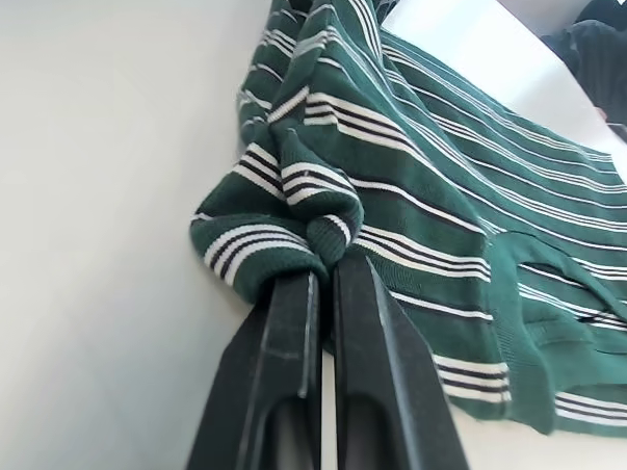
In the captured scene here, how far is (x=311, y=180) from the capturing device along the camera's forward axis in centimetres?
9.9

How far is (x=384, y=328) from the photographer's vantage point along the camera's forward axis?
0.199 feet

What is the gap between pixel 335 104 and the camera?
0.416ft

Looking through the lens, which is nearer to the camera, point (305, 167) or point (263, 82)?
point (305, 167)

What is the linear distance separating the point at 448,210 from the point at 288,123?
0.247 feet

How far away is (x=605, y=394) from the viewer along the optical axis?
0.487 feet

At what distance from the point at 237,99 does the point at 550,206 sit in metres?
0.23

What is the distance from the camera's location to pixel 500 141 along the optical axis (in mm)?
248

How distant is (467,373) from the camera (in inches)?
4.27

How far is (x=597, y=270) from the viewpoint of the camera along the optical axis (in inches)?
8.36

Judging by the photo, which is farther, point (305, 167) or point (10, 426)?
point (305, 167)

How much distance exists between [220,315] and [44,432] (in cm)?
4.1

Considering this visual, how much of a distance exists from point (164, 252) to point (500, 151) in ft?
0.82

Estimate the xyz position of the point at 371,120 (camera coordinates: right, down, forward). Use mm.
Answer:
(23, -45, 127)

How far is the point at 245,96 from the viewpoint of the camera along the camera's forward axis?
5.28 inches

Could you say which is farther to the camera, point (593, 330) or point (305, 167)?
point (593, 330)

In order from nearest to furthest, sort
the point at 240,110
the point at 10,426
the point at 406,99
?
the point at 10,426 < the point at 240,110 < the point at 406,99

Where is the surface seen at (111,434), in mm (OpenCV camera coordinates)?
(-44, 44, 67)

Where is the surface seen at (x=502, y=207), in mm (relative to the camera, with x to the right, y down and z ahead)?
(121, -17, 202)

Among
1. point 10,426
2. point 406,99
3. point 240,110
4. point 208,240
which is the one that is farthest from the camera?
point 406,99

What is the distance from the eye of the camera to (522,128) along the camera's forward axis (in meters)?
0.28

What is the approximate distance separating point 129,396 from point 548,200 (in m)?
0.28

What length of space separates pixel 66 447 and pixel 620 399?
0.742 ft
